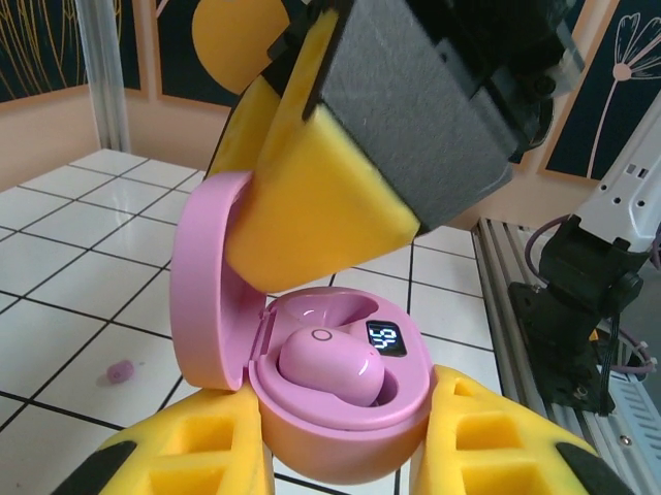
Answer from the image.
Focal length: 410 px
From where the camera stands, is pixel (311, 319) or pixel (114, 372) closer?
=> pixel (311, 319)
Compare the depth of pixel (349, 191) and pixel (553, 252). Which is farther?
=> pixel (553, 252)
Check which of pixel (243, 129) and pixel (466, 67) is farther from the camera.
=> pixel (243, 129)
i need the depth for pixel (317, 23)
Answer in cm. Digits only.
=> 9.7
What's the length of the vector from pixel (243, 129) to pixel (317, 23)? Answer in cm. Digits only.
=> 3.9
